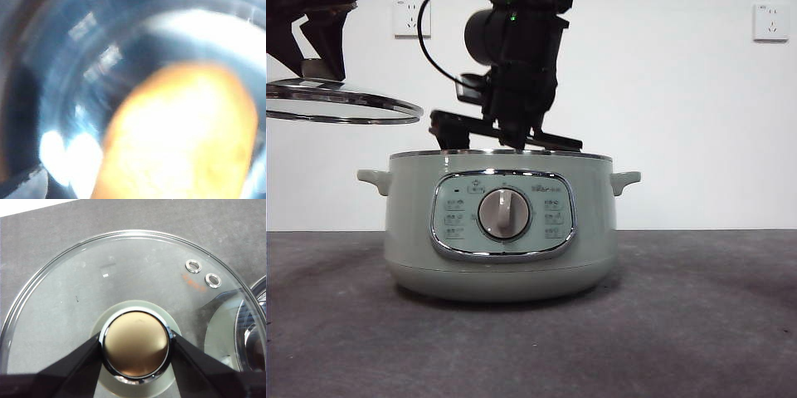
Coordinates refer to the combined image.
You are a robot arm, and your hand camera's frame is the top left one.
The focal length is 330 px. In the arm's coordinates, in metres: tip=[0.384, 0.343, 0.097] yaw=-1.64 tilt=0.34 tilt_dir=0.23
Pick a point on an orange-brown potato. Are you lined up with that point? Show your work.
Orange-brown potato: pixel (170, 175)
Where the gripper would land: (168, 174)
Error right in the image ≈ 0.003 m
Error up in the image ≈ 0.006 m
Image right, in the arm's axes = (cos(yaw), sin(yaw)) = (cos(-1.64), sin(-1.64)) = (-0.069, -0.998)
Image up, in the arm's axes = (-sin(yaw), cos(yaw)) = (0.998, -0.069)
Move = error right × image right + error up × image up = 0.003 × (-0.069, -0.998) + 0.006 × (0.998, -0.069) = (0.006, -0.003) m
Target = tip + move = (0.384, 0.343) + (0.006, -0.003) = (0.390, 0.340) m
Distance to move = √(0.006² + (-0.003)²) = 0.007 m
Lined up (within 0.02 m)? 0.007 < 0.02, so yes
